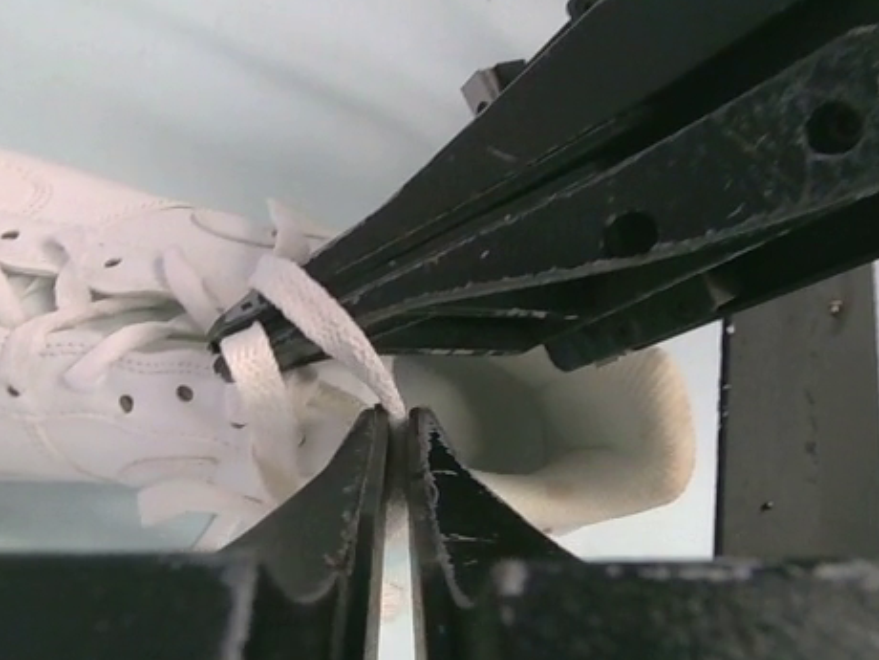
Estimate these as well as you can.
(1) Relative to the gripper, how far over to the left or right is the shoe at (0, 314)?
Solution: left by 0.089 meters
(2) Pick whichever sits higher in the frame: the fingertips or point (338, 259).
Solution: point (338, 259)
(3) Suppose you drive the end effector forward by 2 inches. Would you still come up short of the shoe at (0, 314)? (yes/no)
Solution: no
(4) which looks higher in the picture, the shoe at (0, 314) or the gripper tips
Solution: the shoe at (0, 314)
